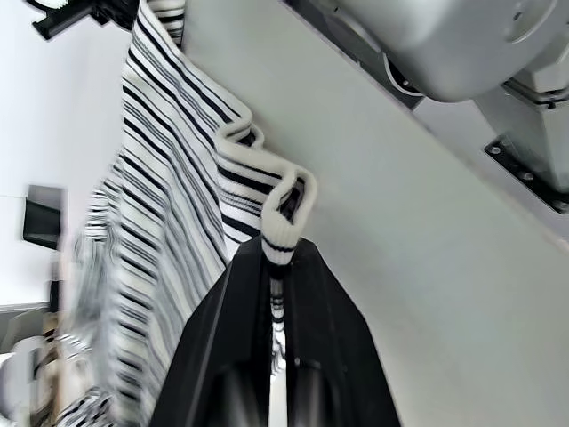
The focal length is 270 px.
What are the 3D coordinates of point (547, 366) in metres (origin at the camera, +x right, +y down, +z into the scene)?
(0.091, 0.049, 0.093)

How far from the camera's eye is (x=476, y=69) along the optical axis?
0.11m

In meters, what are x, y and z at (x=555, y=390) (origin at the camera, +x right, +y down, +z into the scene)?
(0.093, 0.057, 0.091)

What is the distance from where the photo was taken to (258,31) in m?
0.14

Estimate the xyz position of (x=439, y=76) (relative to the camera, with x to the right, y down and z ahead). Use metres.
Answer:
(0.063, -0.062, 0.111)

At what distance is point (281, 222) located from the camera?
0.07 m

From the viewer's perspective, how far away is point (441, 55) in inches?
4.13

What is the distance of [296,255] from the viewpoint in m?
0.07

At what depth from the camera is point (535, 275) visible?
9.3 cm

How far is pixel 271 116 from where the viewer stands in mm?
135

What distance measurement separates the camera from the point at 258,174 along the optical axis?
9.6 centimetres

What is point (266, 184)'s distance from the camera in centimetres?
9.5
